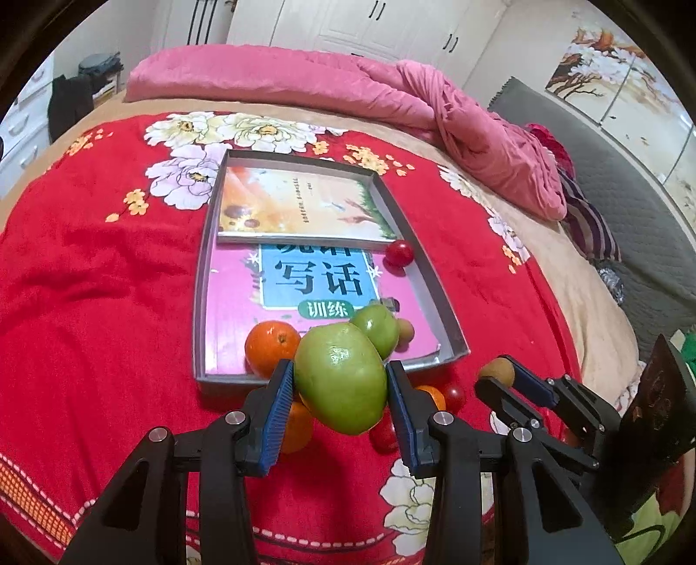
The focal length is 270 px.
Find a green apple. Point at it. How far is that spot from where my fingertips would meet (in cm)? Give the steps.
Where the fingertips would meet: pixel (342, 367), depth: about 13.1 cm
Green apple: pixel (339, 369), depth: about 10.2 cm
Forward = object depth - fingertip depth = 10.2 - 13.1 = -2.9 cm
Right of the fingertips: about -0.1 cm
Down from the fingertips: about -0.7 cm
Total distance = sqrt(forward^2 + right^2 + down^2) = sqrt((-2.9)^2 + (-0.1)^2 + (-0.7)^2) = 3.0 cm
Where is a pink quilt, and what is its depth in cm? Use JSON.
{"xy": [407, 94], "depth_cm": 64.2}
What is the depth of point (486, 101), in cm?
160.4
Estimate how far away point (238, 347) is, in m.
0.191
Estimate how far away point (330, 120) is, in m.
0.562
